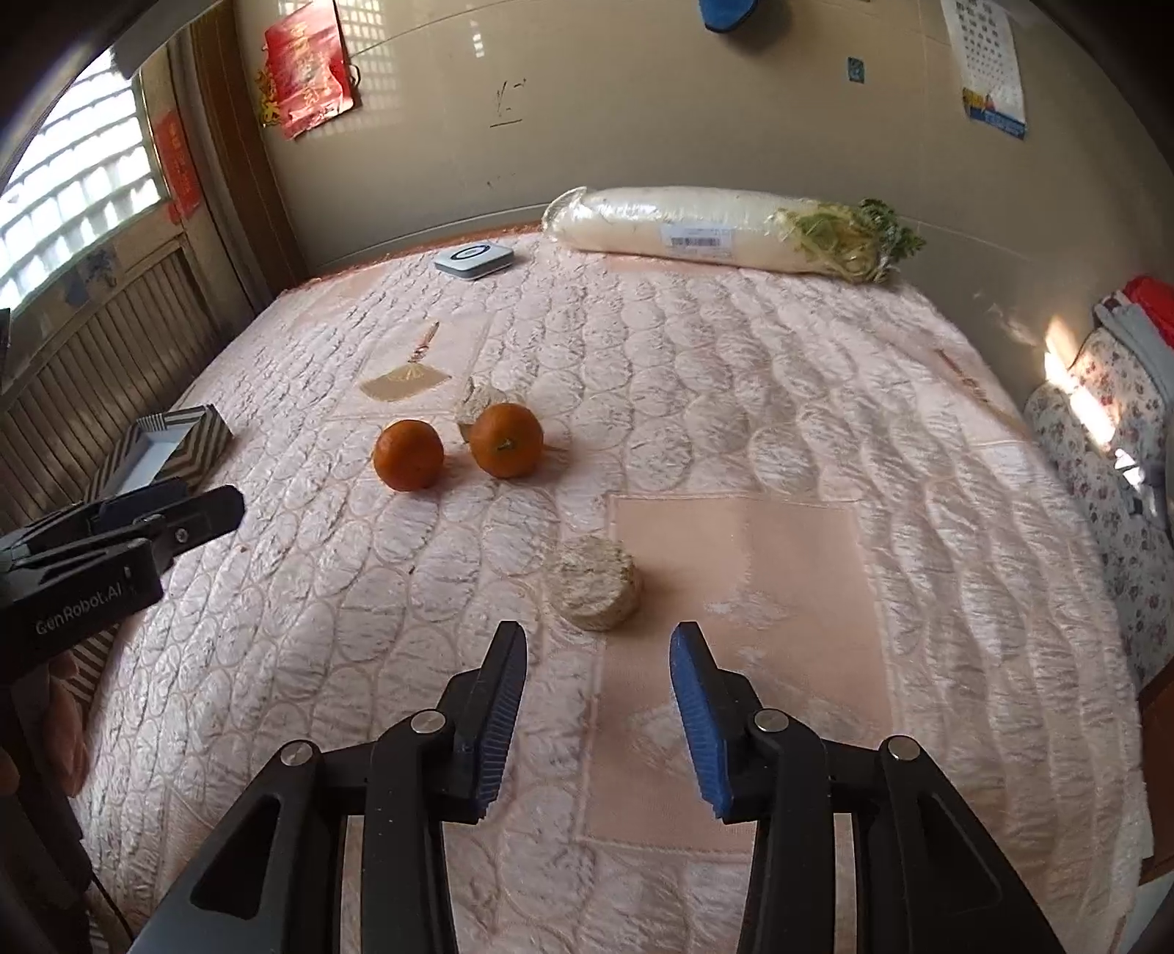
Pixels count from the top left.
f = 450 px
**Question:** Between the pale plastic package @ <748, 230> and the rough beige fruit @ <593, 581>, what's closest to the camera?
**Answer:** That would be the rough beige fruit.

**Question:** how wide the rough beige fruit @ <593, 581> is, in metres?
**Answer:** About 0.032 metres, judging by the image.

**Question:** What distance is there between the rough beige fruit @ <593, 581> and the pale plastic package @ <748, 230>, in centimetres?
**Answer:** They're about 31.1 centimetres apart.

